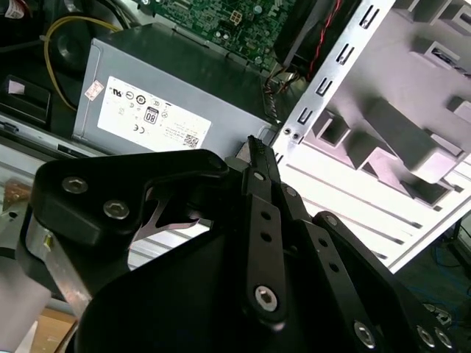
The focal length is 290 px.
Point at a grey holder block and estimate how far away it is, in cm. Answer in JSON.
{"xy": [422, 156], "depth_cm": 23.7}
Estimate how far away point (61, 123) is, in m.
0.24
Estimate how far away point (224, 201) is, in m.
0.11
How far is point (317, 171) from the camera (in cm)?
41.4
